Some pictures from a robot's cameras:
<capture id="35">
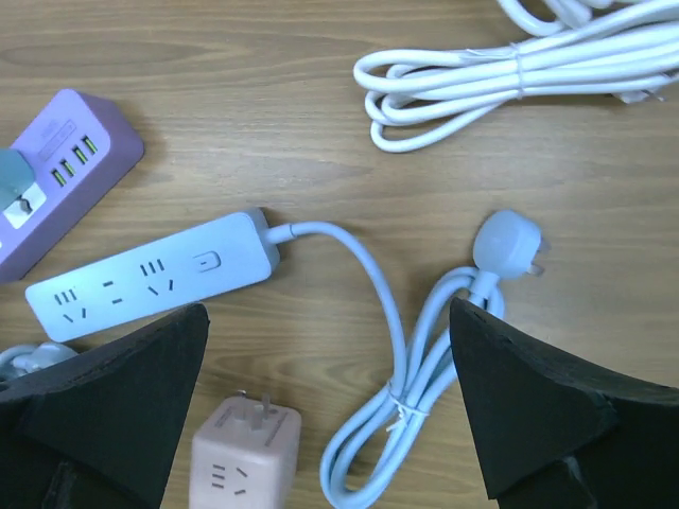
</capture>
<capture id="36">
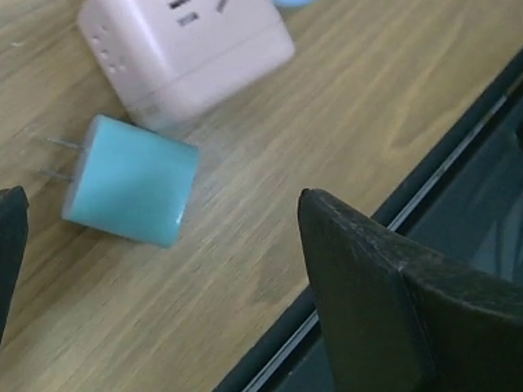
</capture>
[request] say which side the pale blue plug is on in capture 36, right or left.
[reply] Left.
